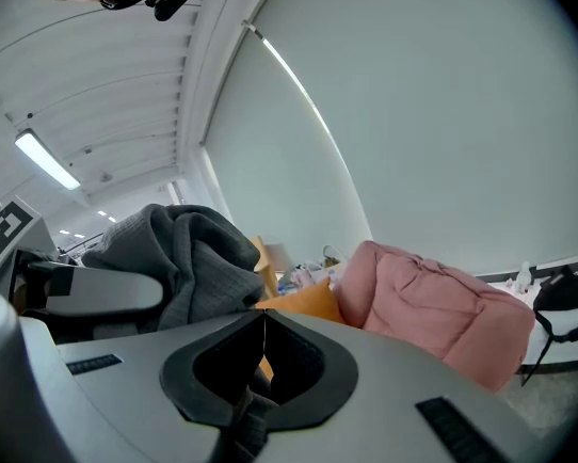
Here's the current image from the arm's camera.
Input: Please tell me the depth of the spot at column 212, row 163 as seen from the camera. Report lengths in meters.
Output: About 1.90 meters.
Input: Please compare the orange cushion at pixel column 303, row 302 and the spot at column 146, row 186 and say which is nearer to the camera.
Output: The orange cushion at pixel column 303, row 302.
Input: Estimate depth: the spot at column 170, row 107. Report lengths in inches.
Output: About 51 inches.
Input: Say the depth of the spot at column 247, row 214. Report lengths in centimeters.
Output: About 176 centimeters.
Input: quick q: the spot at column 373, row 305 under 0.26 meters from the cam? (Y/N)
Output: N.
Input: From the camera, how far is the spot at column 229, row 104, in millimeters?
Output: About 1224 millimeters.
